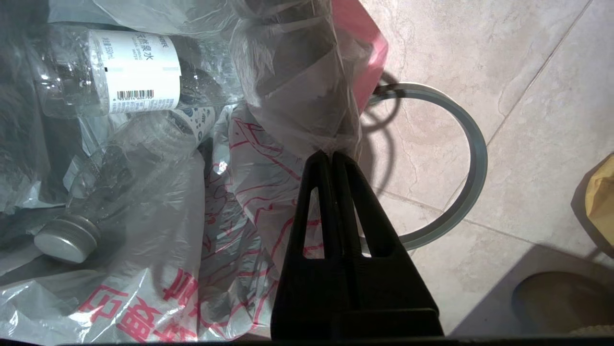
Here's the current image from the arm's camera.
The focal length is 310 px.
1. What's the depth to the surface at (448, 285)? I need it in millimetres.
544 mm
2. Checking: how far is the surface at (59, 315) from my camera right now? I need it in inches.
6.6 in
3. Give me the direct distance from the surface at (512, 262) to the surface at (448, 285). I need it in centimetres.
11.2 cm
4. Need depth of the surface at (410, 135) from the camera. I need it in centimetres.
41.8 cm
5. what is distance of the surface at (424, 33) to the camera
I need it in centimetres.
36.0 cm
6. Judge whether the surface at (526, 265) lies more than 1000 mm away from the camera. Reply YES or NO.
NO
